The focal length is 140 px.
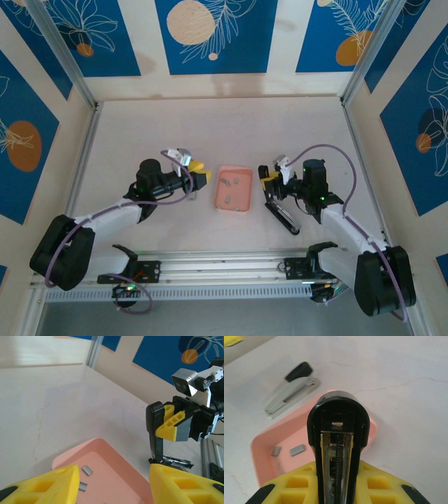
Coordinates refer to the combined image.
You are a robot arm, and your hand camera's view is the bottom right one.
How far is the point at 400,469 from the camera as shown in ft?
0.641

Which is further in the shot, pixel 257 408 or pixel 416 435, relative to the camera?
pixel 257 408

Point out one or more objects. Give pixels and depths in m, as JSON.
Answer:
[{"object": "black stapler", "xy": [337, 413], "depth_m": 0.058}, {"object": "grey stapler", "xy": [288, 392], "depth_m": 0.308}, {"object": "staples", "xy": [297, 450], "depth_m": 0.243}, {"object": "pink tray", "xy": [262, 441], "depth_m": 0.243}]

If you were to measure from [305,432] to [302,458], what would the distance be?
52 mm

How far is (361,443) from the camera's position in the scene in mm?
61

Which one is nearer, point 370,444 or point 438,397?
point 370,444

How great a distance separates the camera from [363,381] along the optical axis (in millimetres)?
321

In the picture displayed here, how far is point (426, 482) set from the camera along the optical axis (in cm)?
17.9

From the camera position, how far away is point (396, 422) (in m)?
0.241

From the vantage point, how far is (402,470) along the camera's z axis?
194mm

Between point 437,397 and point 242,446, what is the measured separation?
0.396 meters

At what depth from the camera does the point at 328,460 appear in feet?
0.199

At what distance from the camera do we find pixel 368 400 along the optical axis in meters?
0.284

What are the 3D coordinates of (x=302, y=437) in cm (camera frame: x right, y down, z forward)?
(-6.3, 3.4, 26.3)

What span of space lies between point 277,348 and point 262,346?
0.341 feet

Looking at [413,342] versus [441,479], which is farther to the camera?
[413,342]

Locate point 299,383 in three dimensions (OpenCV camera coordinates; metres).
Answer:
(-0.080, -0.083, 0.312)

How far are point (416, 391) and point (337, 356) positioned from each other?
249 mm
